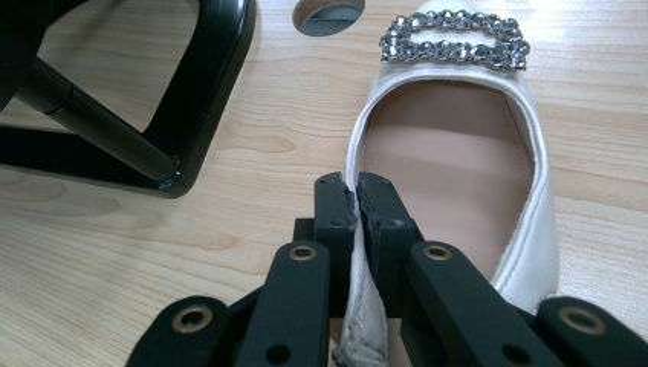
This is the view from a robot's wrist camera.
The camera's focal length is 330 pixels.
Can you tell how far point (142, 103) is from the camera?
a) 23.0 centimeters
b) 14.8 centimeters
a
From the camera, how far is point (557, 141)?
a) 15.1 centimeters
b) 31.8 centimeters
a
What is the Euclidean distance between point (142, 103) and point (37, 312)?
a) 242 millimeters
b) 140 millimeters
b
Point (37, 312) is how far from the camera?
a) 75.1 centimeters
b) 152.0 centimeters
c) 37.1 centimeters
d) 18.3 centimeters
d
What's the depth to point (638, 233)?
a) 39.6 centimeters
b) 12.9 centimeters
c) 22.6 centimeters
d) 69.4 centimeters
b
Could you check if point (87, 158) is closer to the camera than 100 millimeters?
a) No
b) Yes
a
